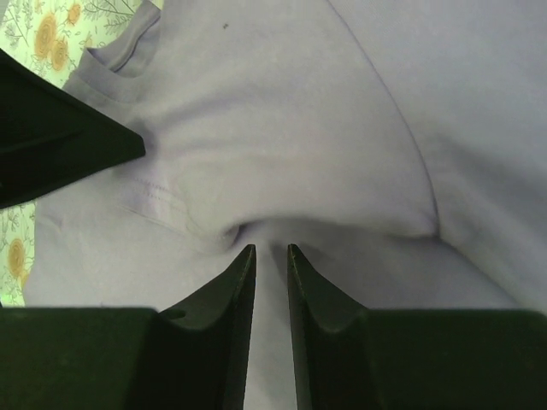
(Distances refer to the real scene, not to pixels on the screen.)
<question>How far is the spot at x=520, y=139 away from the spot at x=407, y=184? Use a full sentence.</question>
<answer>The 3D distance between the spot at x=520, y=139 and the spot at x=407, y=184 comes to 3.9 centimetres.</answer>
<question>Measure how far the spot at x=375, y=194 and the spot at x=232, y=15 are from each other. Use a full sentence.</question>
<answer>The spot at x=375, y=194 and the spot at x=232, y=15 are 12.8 centimetres apart.</answer>
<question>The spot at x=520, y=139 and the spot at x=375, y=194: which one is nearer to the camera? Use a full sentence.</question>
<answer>Between the spot at x=520, y=139 and the spot at x=375, y=194, the one more in the foreground is the spot at x=520, y=139.</answer>
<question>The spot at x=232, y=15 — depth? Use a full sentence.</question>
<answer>In this image, the depth of the spot at x=232, y=15 is roughly 18.3 centimetres.</answer>
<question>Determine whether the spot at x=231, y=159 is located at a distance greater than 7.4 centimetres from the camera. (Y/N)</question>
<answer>Y.</answer>
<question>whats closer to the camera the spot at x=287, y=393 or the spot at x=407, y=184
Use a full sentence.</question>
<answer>The spot at x=287, y=393 and the spot at x=407, y=184 differ in depth, and the closer of them is the spot at x=407, y=184.</answer>
